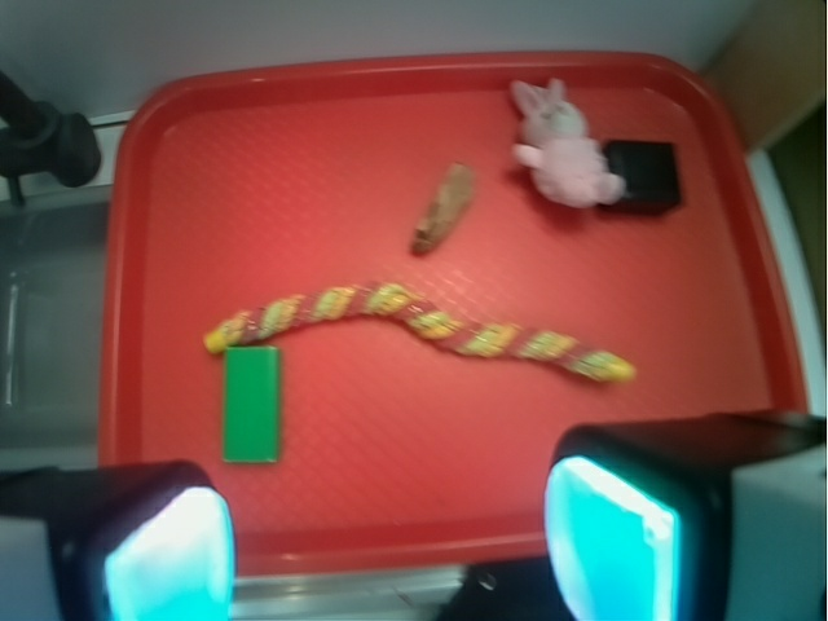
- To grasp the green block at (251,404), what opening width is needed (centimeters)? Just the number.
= 3.0
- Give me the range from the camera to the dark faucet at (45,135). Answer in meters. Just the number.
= 0.247
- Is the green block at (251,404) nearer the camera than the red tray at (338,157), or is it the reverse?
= green block
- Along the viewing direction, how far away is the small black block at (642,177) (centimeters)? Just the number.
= 24.8
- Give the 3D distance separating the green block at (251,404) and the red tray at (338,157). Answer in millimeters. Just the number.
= 157
